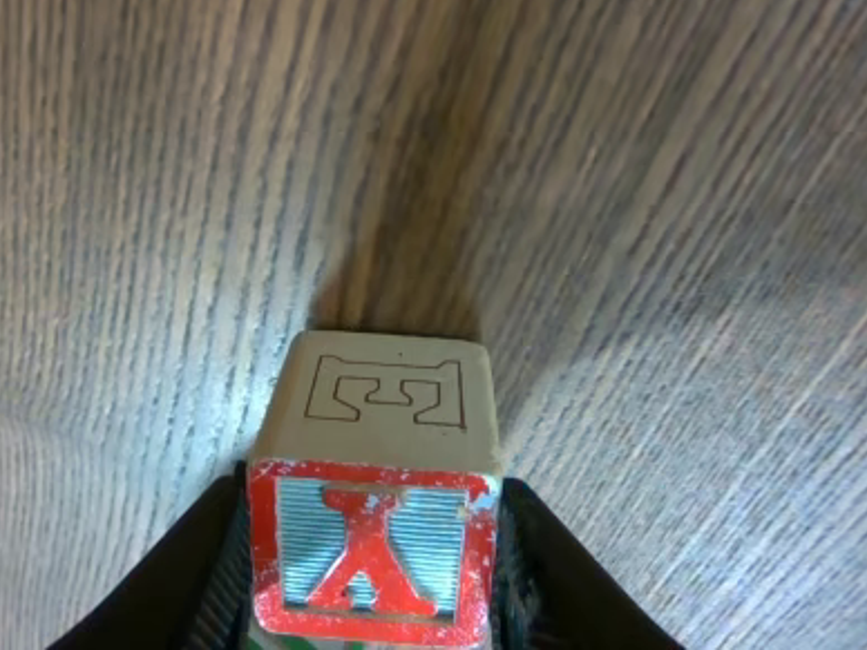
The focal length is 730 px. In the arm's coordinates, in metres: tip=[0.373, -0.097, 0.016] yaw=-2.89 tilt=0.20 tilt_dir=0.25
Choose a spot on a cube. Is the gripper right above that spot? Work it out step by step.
Cube: at (376, 474)
Going straight down, the gripper lands at: (371, 512)
Error right in the picture ≈ 0.002 m
Error up in the picture ≈ 0.012 m
Picture right, in the arm's axes = (cos(yaw), sin(yaw)) = (cos(-2.89), sin(-2.89)) = (-0.969, -0.249)
Picture up, in the arm's axes = (-sin(yaw), cos(yaw)) = (0.249, -0.969)
Move = error right × picture right + error up × picture up = 0.002 × (-0.969, -0.249) + 0.012 × (0.249, -0.969) = (0.001, -0.012) m
New position = tip + move = (0.373, -0.097) + (0.001, -0.012) = (0.374, -0.109) m
Length of the move = √(0.001² + (-0.012)²) = 0.012 m
Lined up (within 0.02 m)? 0.012 < 0.02, so yes
